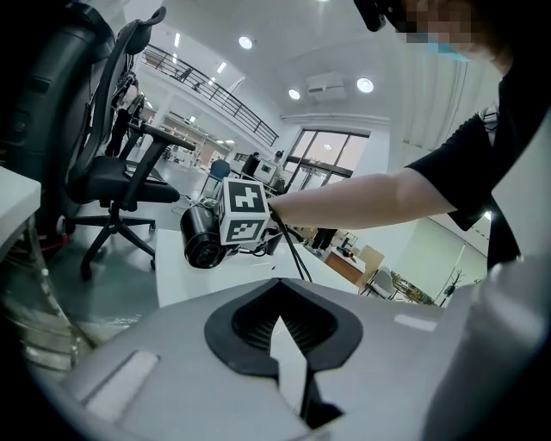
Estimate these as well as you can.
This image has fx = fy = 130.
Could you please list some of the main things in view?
Office chair, person's arm, patterned cube, black cylindrical device, cables, railing, windows, ceiling lights
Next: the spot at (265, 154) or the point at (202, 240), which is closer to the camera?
the point at (202, 240)
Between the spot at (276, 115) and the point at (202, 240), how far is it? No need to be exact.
24 feet
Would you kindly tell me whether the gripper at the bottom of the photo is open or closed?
I'm sorry, but I can't tell for certain from this view whether the gripper is open or closed.
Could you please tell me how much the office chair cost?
Sorry, the photo can't tell me its price.
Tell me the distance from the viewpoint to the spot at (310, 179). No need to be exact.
16 feet
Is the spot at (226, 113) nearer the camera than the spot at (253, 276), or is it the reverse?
the spot at (253, 276)
